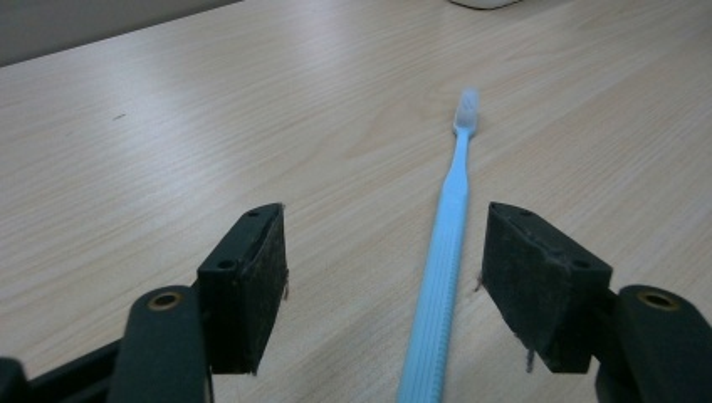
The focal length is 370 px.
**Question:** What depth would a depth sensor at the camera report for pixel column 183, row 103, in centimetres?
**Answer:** 27.5 cm

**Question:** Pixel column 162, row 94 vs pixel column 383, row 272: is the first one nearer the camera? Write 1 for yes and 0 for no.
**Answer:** 0

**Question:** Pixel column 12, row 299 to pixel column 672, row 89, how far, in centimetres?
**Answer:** 37.1 cm

